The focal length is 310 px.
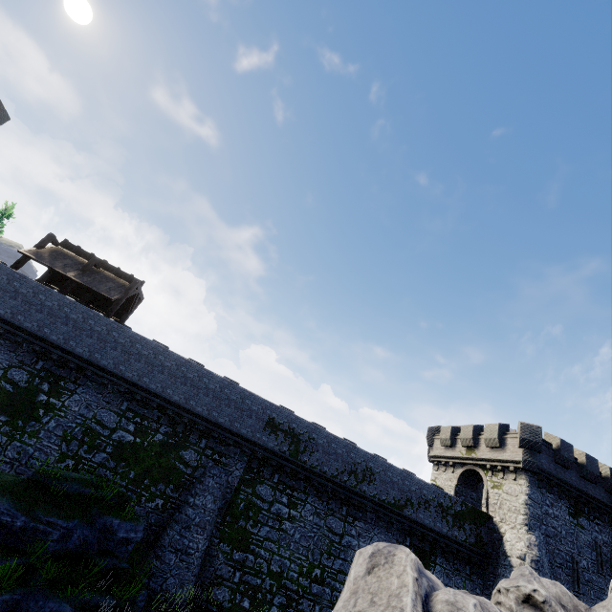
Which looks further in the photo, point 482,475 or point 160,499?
point 482,475

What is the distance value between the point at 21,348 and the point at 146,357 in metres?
6.37

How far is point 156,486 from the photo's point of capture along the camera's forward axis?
658 inches

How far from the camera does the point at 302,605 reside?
17.0 metres

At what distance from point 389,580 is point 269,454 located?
18614 millimetres

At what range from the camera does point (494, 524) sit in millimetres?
22203

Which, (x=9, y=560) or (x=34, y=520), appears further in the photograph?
(x=34, y=520)

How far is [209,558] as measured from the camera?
16.3 m

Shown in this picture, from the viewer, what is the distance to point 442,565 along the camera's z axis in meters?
20.4

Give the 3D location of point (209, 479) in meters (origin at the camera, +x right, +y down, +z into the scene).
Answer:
(-5.41, 9.77, 17.22)

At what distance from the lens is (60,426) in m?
16.3

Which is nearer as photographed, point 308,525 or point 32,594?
point 32,594

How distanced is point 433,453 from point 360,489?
45.7ft

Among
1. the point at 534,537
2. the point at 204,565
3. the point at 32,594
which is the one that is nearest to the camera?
the point at 32,594

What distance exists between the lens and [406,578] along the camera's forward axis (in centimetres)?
204

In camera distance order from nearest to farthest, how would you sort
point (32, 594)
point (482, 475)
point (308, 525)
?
point (32, 594)
point (308, 525)
point (482, 475)

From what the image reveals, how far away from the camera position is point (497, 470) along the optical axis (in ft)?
78.9

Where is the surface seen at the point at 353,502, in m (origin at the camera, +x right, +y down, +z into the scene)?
(3.04, 12.61, 19.64)

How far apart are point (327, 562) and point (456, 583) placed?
9.52 metres

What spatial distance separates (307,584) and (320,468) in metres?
5.97

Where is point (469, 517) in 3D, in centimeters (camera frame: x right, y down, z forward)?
(1172, 1514, 2188)

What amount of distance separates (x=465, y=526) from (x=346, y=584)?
85.2 feet

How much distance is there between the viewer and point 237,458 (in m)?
18.4
